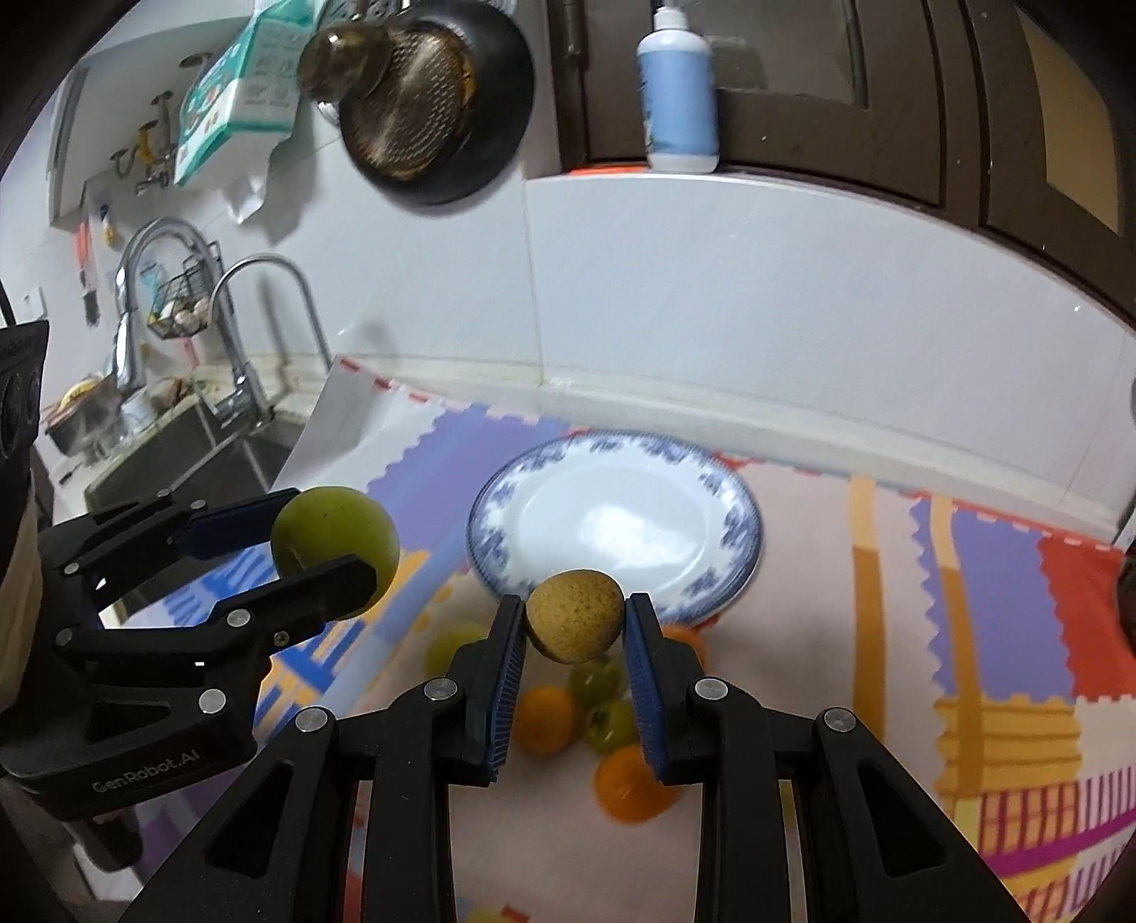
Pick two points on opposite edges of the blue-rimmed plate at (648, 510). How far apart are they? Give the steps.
Real size ≈ 22.1 cm
Opposite edges: (477, 497), (761, 545)
Size in the image = √((761 - 477)² + (545 - 497)²) = 288 px
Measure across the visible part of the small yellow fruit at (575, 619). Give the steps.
Real size ≈ 2.4 cm
Opposite edges: (575, 570), (575, 662)
Size in the image = 662 - 570 = 92 px
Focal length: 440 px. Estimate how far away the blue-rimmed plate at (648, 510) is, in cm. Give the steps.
Depth = focal length × real size / size in the image = 440 × 22.1 / 288 = 33.8 cm
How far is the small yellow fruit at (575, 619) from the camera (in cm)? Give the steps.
Depth = focal length × real size / size in the image = 440 × 2.4 / 92 = 11.5 cm
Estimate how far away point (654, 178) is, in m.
0.272
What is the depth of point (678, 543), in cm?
30.9
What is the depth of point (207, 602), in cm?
27.9
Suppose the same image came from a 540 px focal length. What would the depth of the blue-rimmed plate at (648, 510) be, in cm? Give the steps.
Depth = focal length × real size / size in the image = 540 × 22.1 / 288 = 41.4 cm
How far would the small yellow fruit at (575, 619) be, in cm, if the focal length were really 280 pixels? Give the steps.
Depth = focal length × real size / size in the image = 280 × 2.4 / 92 = 7.3 cm
